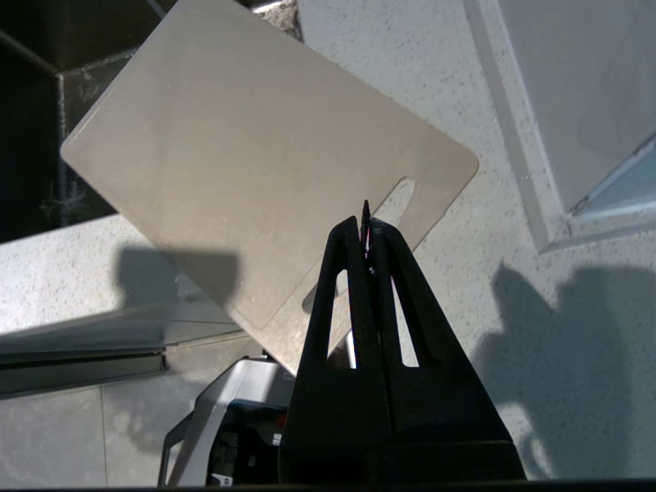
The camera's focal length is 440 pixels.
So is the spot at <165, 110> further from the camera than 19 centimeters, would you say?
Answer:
yes
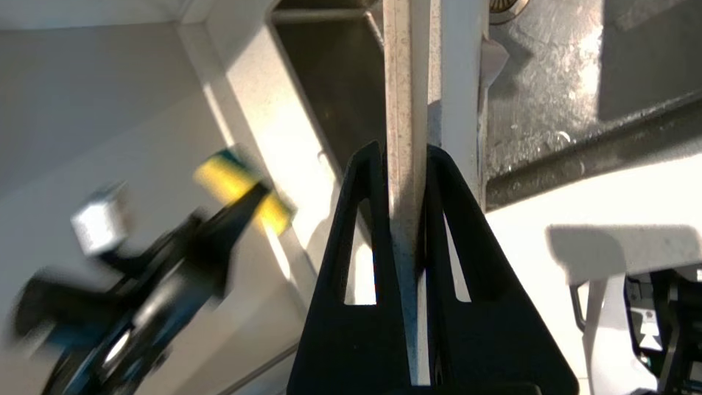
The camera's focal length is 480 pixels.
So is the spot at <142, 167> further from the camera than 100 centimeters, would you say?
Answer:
no
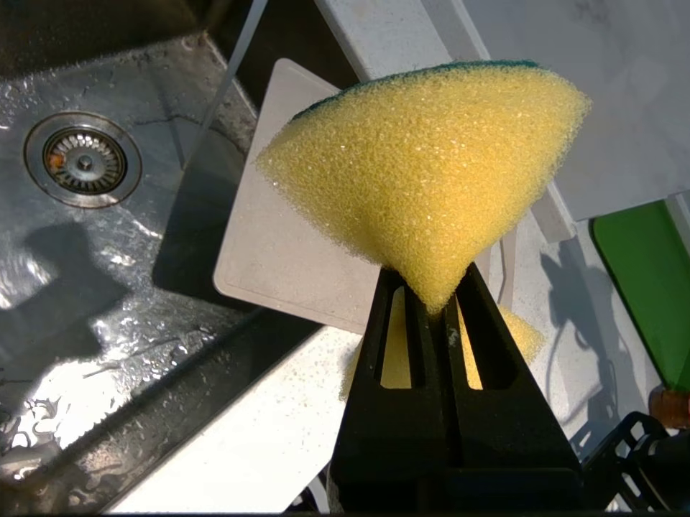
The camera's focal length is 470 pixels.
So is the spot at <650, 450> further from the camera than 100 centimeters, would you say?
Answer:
no
